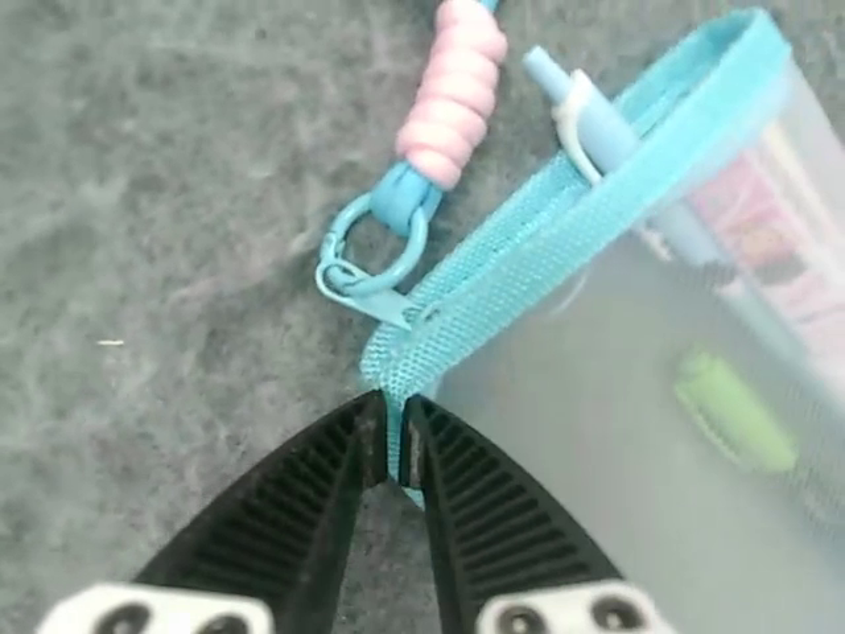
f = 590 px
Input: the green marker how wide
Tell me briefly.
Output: Something like 17 mm.
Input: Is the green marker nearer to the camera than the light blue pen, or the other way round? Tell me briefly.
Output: Should be the light blue pen.
